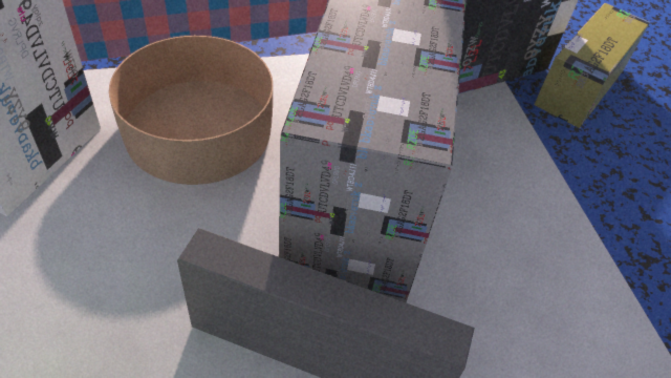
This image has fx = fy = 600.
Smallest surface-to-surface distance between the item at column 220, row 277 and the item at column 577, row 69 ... 0.265 m
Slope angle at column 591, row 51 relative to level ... 0 degrees
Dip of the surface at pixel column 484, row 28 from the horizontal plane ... 90 degrees
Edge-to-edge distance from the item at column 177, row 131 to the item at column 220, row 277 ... 0.090 m
